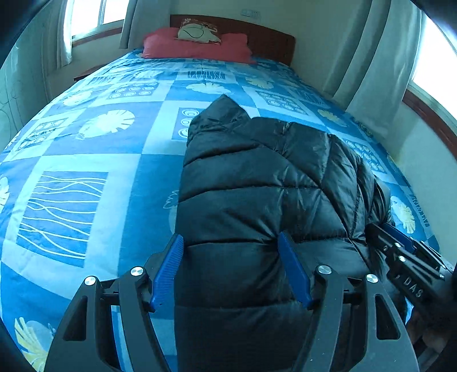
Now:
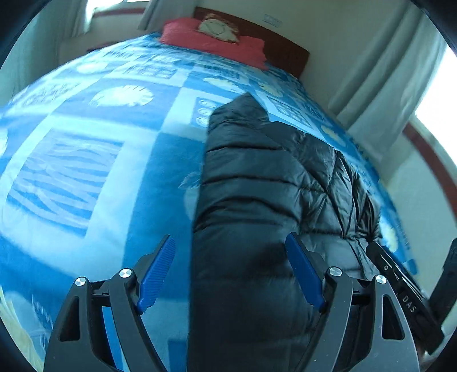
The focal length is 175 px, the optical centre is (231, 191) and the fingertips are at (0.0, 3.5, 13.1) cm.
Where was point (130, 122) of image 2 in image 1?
[114, 149]
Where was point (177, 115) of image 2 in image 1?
[159, 132]
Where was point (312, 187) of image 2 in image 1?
[301, 183]
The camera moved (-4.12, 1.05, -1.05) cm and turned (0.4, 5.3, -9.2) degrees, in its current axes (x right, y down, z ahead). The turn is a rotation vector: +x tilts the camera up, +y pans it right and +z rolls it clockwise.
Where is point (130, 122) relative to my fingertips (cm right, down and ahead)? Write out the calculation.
Same point in image 1: (114, 149)
Lens distortion: too large to triangulate
Depth by eye ~ 23.6 cm
Right of the camera ~ -16.6 cm
Down from the camera ~ -11.4 cm
From the fingertips = (right, down, depth) - fingertips = (-16.6, -11.4, 23.6) - (0.0, 3.5, 13.1) = (-16.6, -14.9, 10.5) cm
Would the fingertips close on that exact spot? no
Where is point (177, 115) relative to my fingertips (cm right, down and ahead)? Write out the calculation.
Same point in image 1: (159, 132)
Lens distortion: noticeable, but triangulation still works here
Without the rotation = (159, 132) rotated by (-0.4, -5.3, 9.2) degrees = (150, 118)
Parallax in x = 150 - 177 = -27 px
Pixels from centre = 150 - 231 = -81 px
Depth = (focal length * move right - pixels from centre * move ahead) / parallax = (175 * (-4.12) - (-81) * (-1.05)) / (-27) = (-721 - 85.05) / (-27) = -806.05 / (-27) = 29.9 cm
Right of the camera ~ -10.2 cm
Down from the camera ~ -14.4 cm
From the fingertips = (right, down, depth) - fingertips = (-10.2, -14.4, 29.9) - (0.0, 3.5, 13.1) = (-10.2, -17.9, 16.8) cm
Would the fingertips close on that exact spot? no
